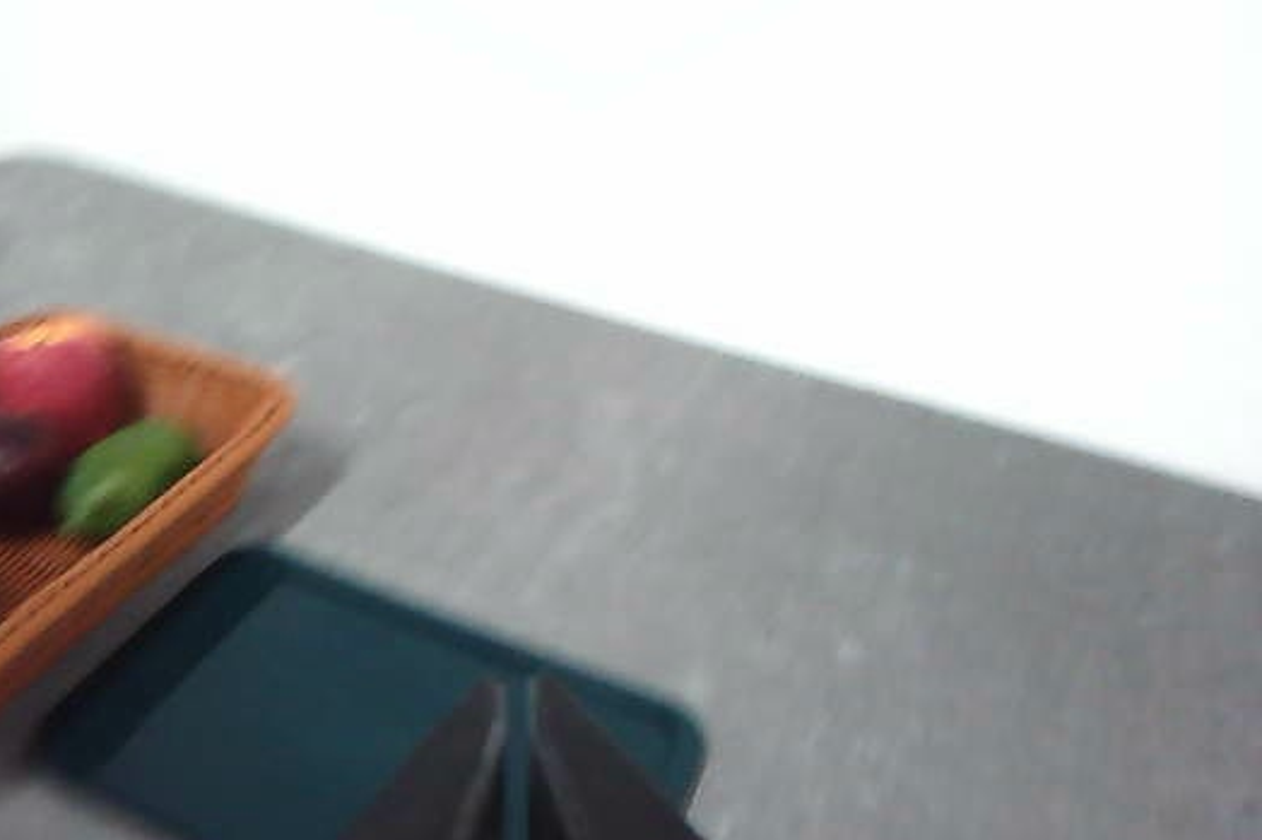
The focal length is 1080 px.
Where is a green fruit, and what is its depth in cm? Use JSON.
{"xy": [131, 468], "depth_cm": 54.5}
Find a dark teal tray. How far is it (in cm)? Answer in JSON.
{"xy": [263, 708], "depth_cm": 49.9}
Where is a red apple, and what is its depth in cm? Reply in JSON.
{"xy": [61, 371], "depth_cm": 58.5}
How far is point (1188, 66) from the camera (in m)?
0.602
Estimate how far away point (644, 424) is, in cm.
72.5
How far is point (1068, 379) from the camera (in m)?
0.728
